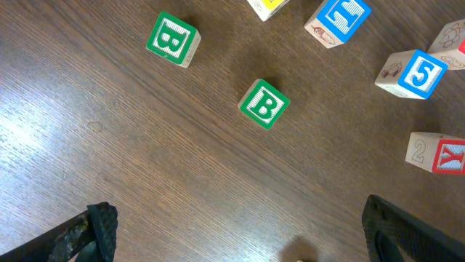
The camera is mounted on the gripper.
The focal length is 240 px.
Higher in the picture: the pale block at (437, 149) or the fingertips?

The pale block at (437, 149).

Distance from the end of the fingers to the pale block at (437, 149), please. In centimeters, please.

Approximately 20.1 centimeters.

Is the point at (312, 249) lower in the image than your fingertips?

Yes.

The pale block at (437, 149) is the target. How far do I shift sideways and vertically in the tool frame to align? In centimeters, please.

17.2 centimeters right, 2.8 centimeters down.

